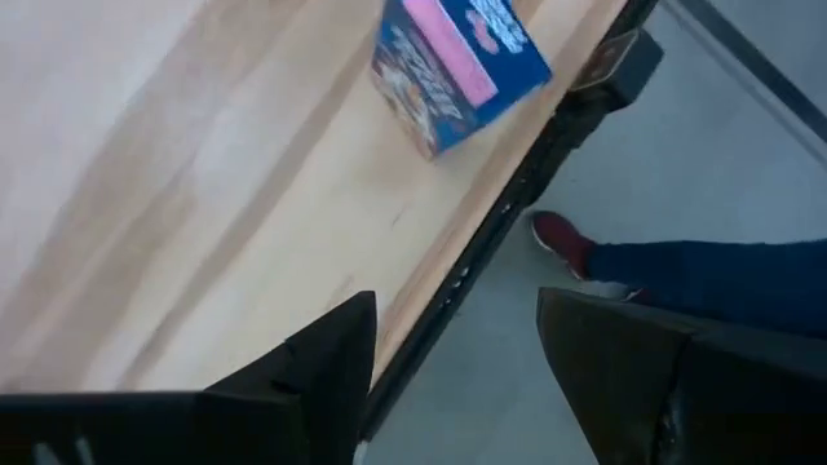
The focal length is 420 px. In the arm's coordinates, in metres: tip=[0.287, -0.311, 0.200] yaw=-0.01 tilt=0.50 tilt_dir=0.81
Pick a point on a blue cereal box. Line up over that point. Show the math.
Blue cereal box: at (458, 65)
Going straight down, the gripper lands at: (337, 266)
Offset right in the image ≈ 0.027 m
Offset up in the image ≈ 0.089 m
Image right, in the arm's axes = (cos(yaw), sin(yaw)) = (cos(-0.01), sin(-0.01)) = (1.000, -0.010)
Image up, in the arm's axes = (-sin(yaw), cos(yaw)) = (0.010, 1.000)
Move = offset right × image right + offset up × image up = 0.027 × (1.000, -0.010) + 0.089 × (0.010, 1.000) = (0.028, 0.089) m
Target = tip + move = (0.287, -0.311) + (0.028, 0.089) = (0.315, -0.222) m
Distance to move = √(0.028² + 0.089²) = 0.093 m
Lined up before moving (within 0.02 m)? 0.093 ≥ 0.02, so no
